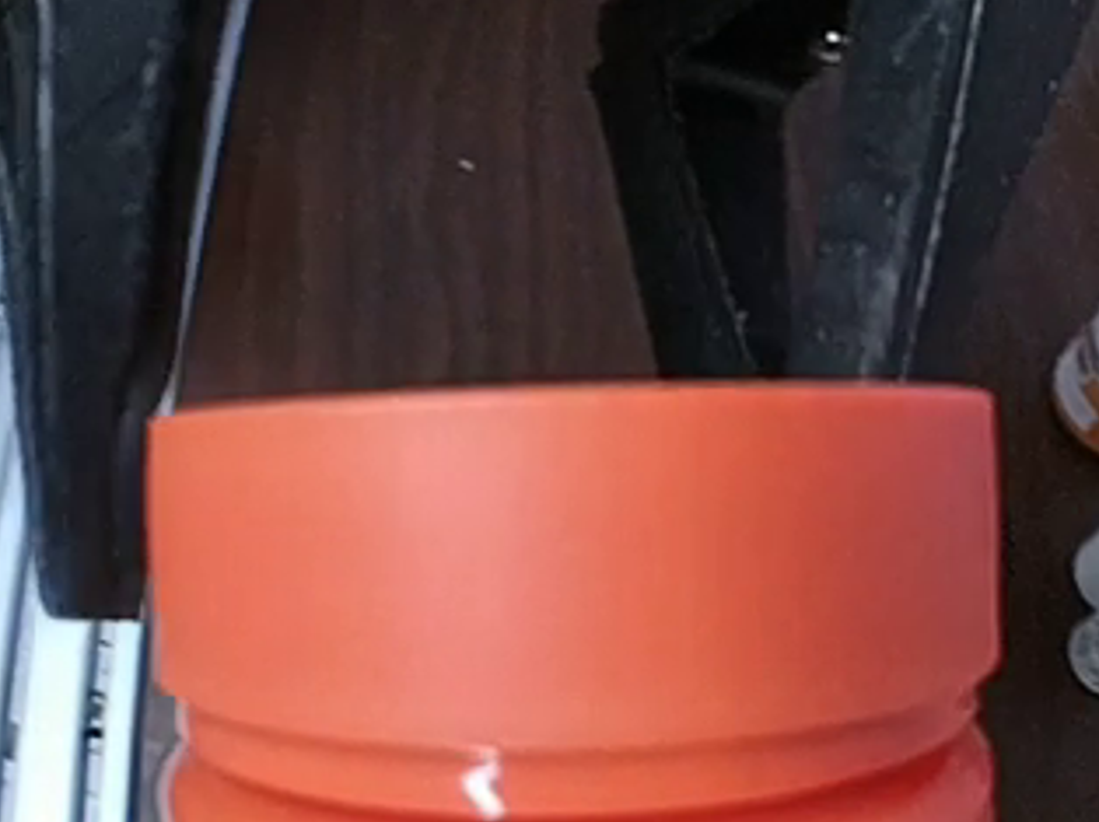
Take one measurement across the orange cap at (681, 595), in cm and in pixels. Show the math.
True size ≈ 4.6 cm
Edges: (160, 608), (996, 588)
Size in pixels = √((996 − 160)² + (608 − 588)²) = 836 px
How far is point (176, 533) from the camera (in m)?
0.060
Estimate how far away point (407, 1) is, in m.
0.489
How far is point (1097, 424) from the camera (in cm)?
41.3
